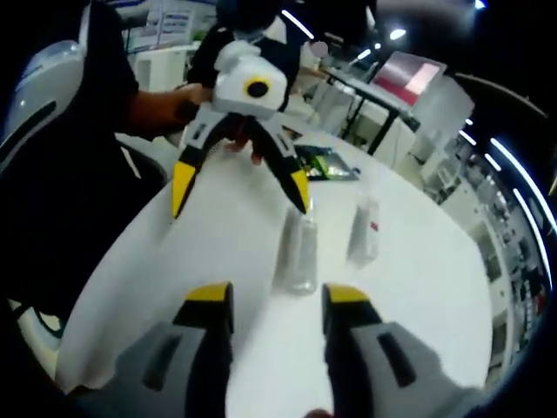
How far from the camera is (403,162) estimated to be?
2.90 meters

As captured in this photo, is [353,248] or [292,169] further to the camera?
[353,248]

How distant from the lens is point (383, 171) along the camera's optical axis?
463 mm

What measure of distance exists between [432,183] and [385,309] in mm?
3635

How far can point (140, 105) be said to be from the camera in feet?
0.73

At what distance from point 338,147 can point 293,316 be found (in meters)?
0.42

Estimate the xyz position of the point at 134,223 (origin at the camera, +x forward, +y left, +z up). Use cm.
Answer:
(16.6, 16.9, -2.0)

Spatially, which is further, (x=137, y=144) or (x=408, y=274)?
(x=137, y=144)

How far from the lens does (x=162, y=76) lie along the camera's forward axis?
69.72 inches

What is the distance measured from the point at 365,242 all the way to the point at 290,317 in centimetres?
14.2

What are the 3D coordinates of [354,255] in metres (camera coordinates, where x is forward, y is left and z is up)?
(0.236, -0.108, -0.070)

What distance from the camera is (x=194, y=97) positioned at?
0.20m

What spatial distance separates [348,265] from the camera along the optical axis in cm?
23.4

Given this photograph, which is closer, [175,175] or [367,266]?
[175,175]

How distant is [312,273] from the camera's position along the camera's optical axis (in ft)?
0.57

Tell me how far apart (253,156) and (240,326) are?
20.4cm

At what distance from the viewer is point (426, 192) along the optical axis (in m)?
2.48

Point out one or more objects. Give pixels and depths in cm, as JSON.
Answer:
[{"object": "green sachet", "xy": [326, 164], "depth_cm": 36.7}, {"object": "silver bottle", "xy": [300, 248], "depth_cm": 19.1}]
